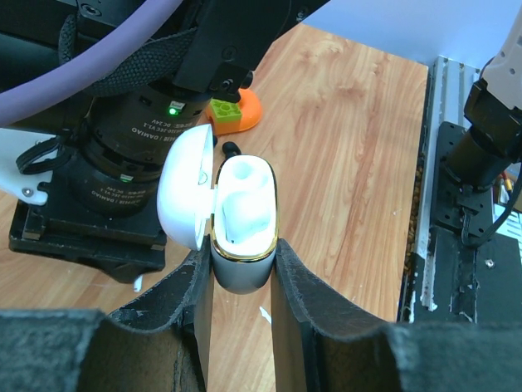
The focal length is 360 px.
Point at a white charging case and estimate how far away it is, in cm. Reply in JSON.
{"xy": [237, 203], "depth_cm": 11.5}
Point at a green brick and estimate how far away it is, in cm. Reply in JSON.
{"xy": [227, 116], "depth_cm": 42.9}
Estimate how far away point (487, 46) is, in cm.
62.8
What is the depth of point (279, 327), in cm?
10.4
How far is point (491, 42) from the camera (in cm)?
62.2
